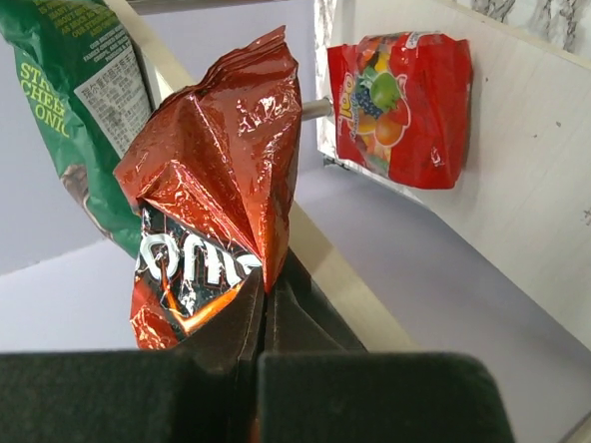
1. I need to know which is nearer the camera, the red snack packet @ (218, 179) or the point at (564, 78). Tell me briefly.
The closer one is the red snack packet @ (218, 179).
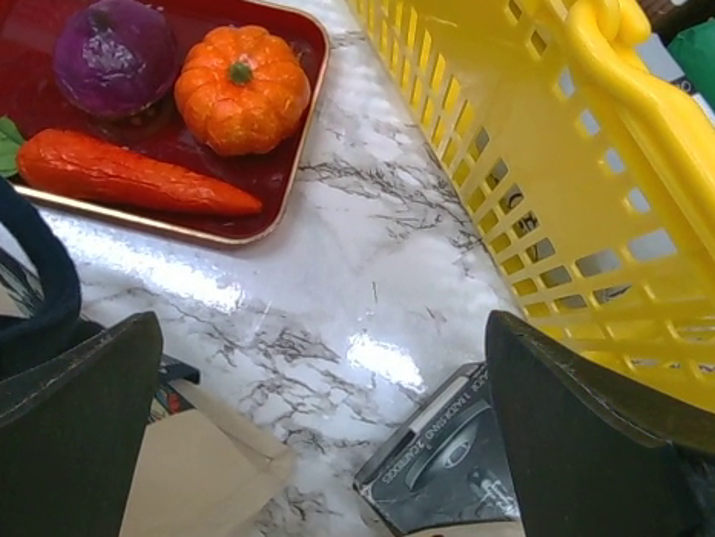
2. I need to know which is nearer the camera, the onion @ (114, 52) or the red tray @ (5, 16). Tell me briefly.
The closer one is the onion.
